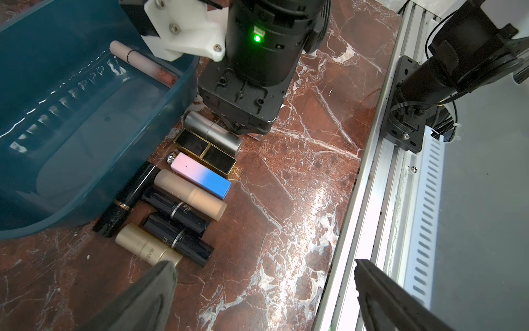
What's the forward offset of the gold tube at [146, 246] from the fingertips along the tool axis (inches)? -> It's 2.6 inches.
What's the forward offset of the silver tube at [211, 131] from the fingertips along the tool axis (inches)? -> It's 6.4 inches.
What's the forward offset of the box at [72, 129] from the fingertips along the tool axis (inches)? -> It's 5.9 inches.
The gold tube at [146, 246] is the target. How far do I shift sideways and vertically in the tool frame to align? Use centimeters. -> It's 11.5 centimeters to the left and 6.2 centimeters down in the gripper's frame.
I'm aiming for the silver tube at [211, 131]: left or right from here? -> My answer: left.
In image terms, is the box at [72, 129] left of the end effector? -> Yep
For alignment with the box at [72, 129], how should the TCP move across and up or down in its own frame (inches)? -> The alignment correction needed for the box at [72, 129] in the gripper's frame is 8.9 inches to the left and 0.9 inches up.
